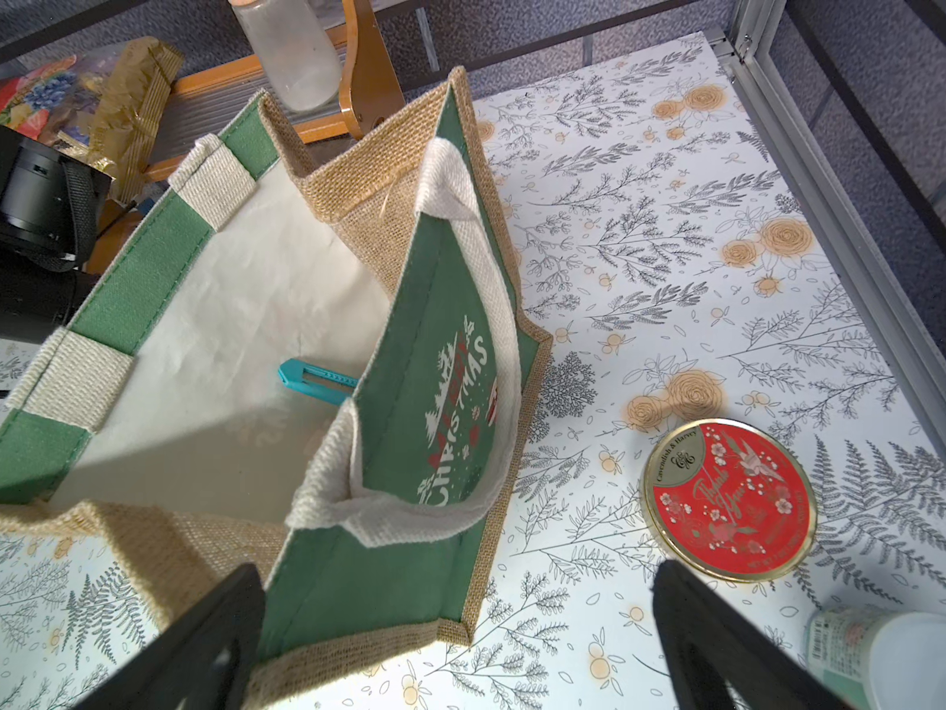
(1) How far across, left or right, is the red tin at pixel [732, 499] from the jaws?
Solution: 0.186 meters to the right
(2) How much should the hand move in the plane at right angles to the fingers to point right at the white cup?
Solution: 0.231 meters to the right, 0.125 meters down
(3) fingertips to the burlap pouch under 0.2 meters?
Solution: Yep
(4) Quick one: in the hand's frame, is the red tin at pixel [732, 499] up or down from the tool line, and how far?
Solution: 0.110 meters down
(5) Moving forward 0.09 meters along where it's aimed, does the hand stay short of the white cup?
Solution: Nope
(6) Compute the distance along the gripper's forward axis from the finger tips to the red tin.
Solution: 0.139 meters
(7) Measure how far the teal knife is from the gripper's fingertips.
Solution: 0.255 meters
